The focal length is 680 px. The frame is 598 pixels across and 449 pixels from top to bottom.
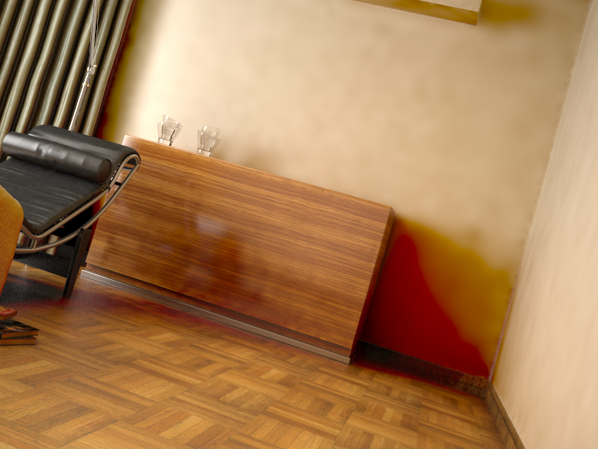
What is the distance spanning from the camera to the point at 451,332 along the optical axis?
4103 mm

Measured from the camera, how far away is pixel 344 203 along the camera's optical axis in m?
3.84

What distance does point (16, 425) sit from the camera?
5.26 ft

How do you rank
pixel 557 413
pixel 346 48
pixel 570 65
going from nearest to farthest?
pixel 557 413
pixel 570 65
pixel 346 48

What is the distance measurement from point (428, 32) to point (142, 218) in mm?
2127

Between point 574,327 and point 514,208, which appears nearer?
point 574,327

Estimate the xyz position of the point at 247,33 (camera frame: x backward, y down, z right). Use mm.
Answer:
(-4493, -1278, -346)

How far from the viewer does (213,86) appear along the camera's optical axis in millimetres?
4515

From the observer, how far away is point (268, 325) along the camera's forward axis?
12.8 feet

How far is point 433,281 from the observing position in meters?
4.14

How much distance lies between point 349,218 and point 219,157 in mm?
1110

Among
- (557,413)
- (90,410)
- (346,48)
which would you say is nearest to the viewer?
(90,410)

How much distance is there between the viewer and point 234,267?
3936 mm

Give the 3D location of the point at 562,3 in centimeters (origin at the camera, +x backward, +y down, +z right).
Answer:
(-411, -136, 161)

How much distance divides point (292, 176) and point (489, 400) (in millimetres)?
1766

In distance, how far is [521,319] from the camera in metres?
3.44

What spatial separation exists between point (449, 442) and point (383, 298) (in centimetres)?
156

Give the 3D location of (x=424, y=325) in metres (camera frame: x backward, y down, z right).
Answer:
(-4.13, 0.61, 0.75)

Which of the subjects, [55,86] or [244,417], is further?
[55,86]

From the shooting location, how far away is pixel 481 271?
409 cm

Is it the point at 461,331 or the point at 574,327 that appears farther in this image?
the point at 461,331

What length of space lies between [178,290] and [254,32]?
5.84ft

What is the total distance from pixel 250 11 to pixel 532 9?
1.81 m
